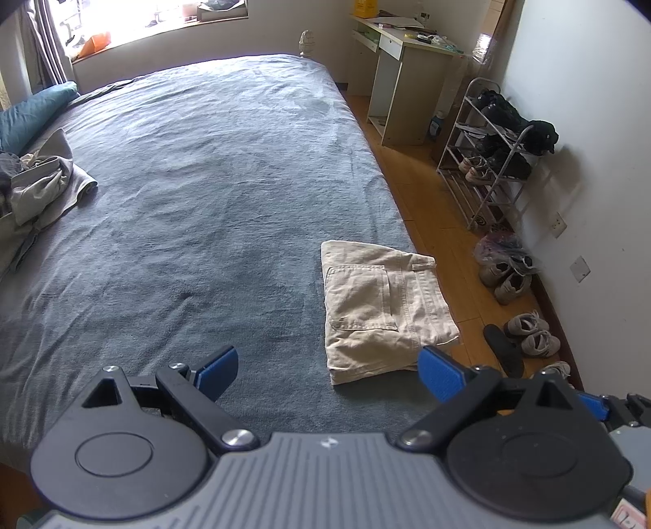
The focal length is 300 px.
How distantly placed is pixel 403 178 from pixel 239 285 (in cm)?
125.8

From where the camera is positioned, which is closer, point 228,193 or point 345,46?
point 228,193

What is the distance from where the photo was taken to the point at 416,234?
51.88 inches

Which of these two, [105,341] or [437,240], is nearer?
[105,341]

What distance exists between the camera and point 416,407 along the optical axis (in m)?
0.45

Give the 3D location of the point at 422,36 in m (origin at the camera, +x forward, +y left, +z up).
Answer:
(1.238, -0.517, 1.335)

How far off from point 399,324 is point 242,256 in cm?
31.0

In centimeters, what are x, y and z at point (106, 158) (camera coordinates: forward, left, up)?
(71.6, 69.8, 37.4)

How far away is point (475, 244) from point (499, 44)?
3.523 feet

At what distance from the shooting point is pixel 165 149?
74.3cm

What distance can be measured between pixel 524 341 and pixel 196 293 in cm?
114.8

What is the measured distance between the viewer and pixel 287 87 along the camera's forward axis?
1005 millimetres

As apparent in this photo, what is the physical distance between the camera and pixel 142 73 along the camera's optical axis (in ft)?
5.07

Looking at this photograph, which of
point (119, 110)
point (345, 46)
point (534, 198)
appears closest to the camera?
point (119, 110)

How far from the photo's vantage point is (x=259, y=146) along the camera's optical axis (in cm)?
76.3

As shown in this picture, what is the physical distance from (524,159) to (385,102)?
951 mm

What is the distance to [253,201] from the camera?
2.115 ft

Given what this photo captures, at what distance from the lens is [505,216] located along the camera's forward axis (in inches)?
53.61

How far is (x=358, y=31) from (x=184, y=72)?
123.7 cm

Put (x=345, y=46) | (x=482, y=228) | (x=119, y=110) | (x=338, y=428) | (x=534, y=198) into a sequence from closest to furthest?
1. (x=338, y=428)
2. (x=119, y=110)
3. (x=534, y=198)
4. (x=482, y=228)
5. (x=345, y=46)

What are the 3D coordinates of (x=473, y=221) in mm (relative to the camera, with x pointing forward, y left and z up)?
(1323, -688, 271)

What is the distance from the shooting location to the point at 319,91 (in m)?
1.01

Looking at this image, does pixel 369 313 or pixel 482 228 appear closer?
pixel 369 313
